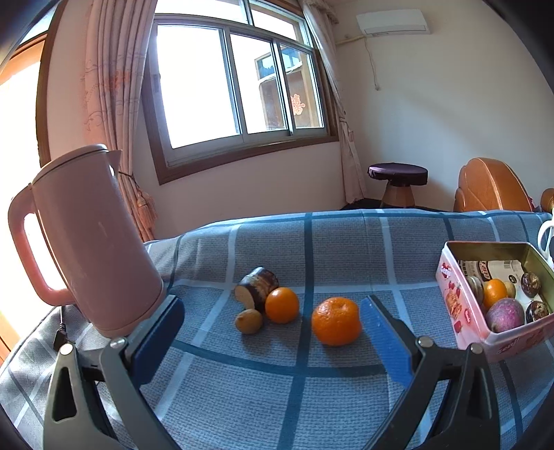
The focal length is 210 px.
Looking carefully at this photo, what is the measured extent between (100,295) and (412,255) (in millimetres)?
391

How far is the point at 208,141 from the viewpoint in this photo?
1084mm

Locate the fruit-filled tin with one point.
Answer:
(460, 305)

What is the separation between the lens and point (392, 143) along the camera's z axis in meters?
1.903

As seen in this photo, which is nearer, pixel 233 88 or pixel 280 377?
pixel 280 377

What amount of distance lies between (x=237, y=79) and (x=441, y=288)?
1483mm

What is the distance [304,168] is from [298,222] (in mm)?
1508

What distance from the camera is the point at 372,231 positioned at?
251 millimetres

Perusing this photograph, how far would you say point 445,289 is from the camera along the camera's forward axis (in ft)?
0.578

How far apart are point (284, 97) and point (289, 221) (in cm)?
161.2

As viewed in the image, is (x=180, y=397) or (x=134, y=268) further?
(x=134, y=268)

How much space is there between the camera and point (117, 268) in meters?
0.200

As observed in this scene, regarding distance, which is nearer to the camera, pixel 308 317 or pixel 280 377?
pixel 280 377

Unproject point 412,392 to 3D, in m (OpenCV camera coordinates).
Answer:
(0.043, 0.048, 0.040)

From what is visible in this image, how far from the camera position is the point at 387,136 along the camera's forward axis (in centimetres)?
190.3

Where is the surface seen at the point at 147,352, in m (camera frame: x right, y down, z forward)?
(-0.051, 0.048, 0.068)

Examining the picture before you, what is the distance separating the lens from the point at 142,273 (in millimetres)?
235

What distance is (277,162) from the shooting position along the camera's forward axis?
1.439 m
